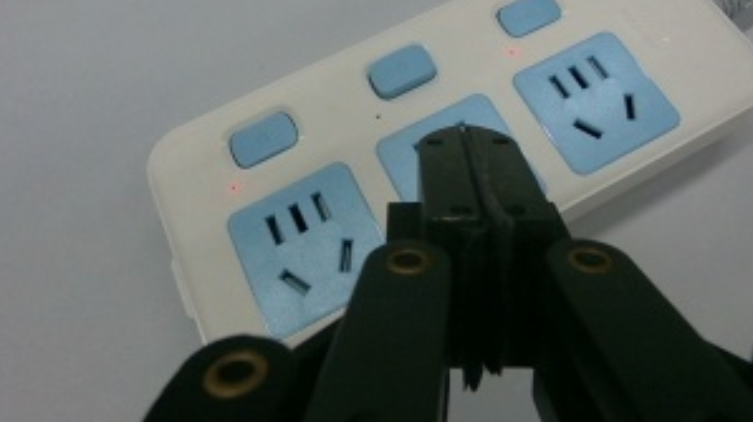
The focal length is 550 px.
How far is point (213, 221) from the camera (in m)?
0.140
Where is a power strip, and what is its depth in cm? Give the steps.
Location: (584, 56)
Edge pixels: (174, 263), (721, 14)
Span in the image = √((721 − 174)² + (263 − 14)²) = 601 px
True span ≈ 16.5 cm
Depth = focal length × true span ÷ span in the image = 550 × 16.5 ÷ 601 = 15.1 cm
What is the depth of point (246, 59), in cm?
19.5
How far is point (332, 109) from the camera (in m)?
0.152
